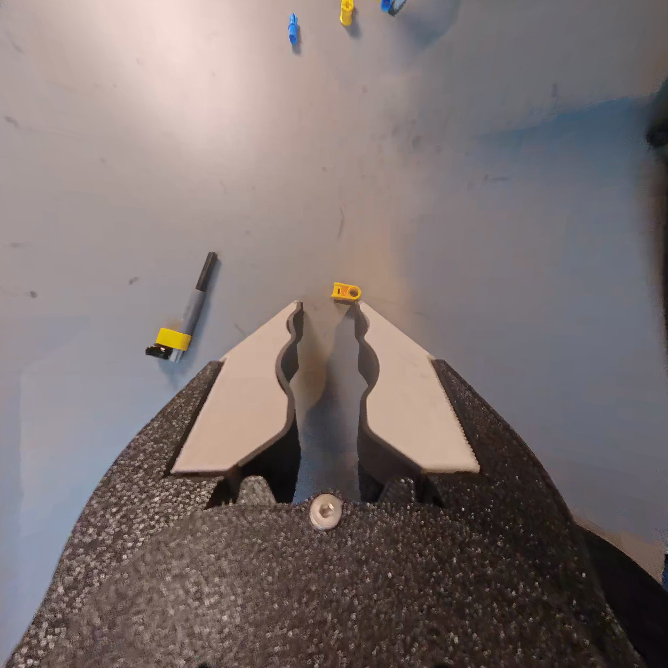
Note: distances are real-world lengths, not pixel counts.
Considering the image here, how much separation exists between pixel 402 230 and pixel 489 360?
0.09 metres

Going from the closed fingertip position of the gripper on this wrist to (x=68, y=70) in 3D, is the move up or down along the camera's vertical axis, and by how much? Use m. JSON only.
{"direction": "up", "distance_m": 0.134}

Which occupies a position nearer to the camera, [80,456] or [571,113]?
[80,456]

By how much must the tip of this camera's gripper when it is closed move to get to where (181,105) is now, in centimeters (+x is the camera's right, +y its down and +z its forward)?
(-8.7, -11.7, 0.8)

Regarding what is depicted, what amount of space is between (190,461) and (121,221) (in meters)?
0.15

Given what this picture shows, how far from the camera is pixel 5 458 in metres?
0.14

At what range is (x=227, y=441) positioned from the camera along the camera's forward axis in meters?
0.07

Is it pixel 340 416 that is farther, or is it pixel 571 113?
pixel 571 113

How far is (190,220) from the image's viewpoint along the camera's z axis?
156 millimetres

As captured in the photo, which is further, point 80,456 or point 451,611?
point 80,456

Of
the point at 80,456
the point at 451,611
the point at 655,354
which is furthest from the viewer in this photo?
the point at 655,354

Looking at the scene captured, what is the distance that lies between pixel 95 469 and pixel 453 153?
26.3 cm

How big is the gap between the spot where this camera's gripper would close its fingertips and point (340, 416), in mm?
59

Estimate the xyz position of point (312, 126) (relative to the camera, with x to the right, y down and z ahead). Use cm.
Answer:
(-1.3, -12.2, 16.4)

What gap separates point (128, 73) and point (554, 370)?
0.30 metres

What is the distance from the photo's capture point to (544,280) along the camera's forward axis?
16.4 cm

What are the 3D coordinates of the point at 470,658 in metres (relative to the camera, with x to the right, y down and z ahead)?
(0.018, 0.043, 0.037)

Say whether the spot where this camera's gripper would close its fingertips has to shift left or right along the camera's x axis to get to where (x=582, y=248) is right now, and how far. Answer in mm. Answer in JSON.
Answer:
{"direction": "right", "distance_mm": 148}

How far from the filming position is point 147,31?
6.40 inches

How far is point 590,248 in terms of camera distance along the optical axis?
0.17 metres

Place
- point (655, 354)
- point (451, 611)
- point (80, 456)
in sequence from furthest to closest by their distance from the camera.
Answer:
point (655, 354) → point (80, 456) → point (451, 611)

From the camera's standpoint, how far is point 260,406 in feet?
0.26

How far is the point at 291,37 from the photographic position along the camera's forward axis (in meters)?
0.16

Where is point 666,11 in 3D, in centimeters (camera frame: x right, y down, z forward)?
(21.6, -21.0, 18.2)

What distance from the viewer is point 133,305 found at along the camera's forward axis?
151 millimetres

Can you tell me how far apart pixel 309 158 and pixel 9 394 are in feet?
0.67

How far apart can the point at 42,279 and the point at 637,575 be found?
0.34 m
